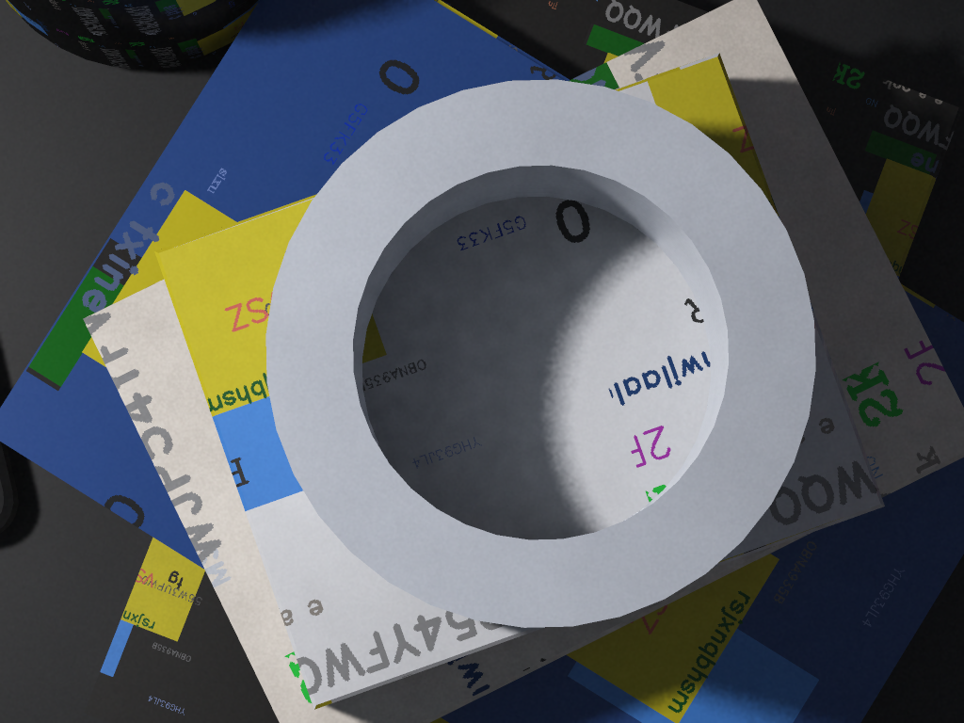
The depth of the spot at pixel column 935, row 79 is 0.762m.
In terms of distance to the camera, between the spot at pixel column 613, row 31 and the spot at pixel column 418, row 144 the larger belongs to the spot at pixel column 613, row 31.
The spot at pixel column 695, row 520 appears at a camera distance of 0.611m.
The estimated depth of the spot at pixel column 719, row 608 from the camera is 0.704m.
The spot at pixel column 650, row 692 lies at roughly 0.703m from the camera.
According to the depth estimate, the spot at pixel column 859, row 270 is 0.697m from the camera.
